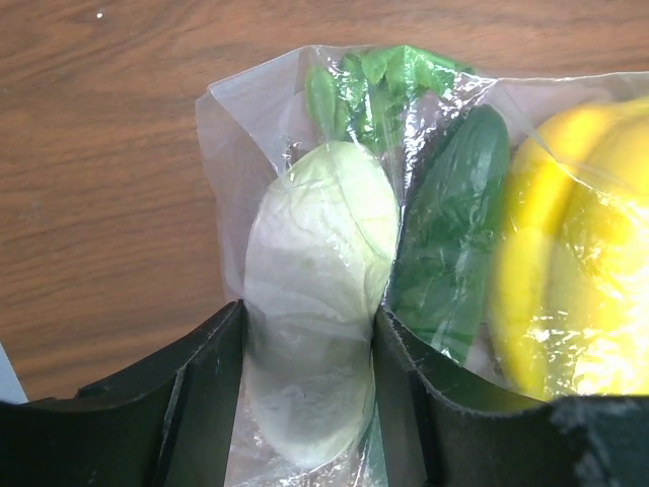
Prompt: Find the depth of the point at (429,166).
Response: Approx. 150 mm.

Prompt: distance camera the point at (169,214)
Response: Approx. 184 mm.

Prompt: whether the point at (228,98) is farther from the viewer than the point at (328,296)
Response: Yes.

